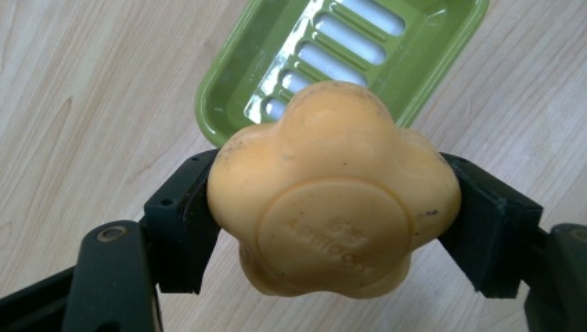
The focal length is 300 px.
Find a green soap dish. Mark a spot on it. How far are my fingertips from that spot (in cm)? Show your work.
Where the fingertips would meet: at (319, 186), depth ≈ 11.4 cm
Green soap dish: at (380, 44), depth ≈ 15.8 cm
Forward = object depth - fingertip depth = 15.8 - 11.4 = 4.4 cm
Right of the fingertips ≈ 3.6 cm
Down from the fingertips ≈ -7.1 cm
Total distance = √(forward² + right² + down²) = √(4.4² + 3.6² + (-7.1)²) = 9.1 cm
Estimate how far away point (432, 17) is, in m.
0.15
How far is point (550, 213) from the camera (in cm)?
16.7
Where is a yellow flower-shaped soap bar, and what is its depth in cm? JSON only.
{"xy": [335, 192], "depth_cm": 5.8}
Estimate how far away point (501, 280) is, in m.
0.07
